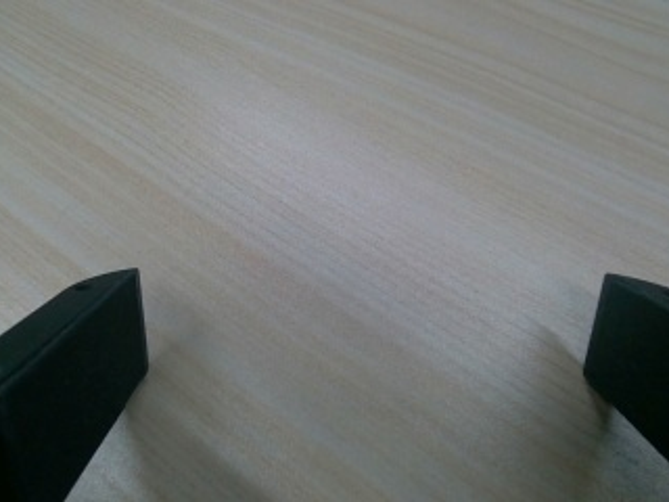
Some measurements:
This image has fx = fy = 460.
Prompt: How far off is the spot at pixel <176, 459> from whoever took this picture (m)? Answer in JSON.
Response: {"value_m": 0.087}

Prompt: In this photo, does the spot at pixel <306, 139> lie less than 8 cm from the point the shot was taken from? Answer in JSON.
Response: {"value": false}

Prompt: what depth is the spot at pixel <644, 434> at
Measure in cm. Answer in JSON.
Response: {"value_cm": 7.2}

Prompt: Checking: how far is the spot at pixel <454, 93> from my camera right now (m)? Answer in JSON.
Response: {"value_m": 0.133}

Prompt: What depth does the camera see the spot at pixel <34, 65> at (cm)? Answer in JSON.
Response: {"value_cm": 13.4}

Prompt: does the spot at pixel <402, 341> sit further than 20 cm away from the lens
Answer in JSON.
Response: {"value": false}

